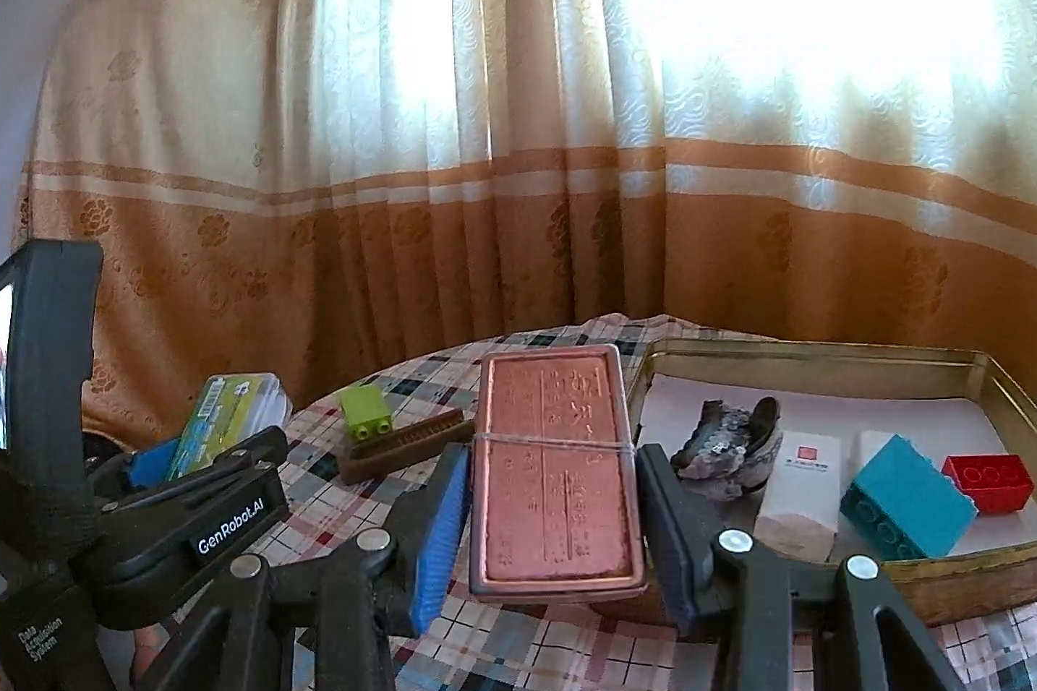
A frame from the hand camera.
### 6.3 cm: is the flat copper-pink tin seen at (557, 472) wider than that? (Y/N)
N.

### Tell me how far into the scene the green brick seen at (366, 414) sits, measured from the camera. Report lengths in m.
Approximately 0.287 m.

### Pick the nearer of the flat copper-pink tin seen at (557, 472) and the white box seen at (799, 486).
The flat copper-pink tin.

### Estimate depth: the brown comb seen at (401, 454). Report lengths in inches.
Approximately 11.0 in.

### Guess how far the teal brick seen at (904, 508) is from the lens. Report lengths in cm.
Approximately 14.0 cm.

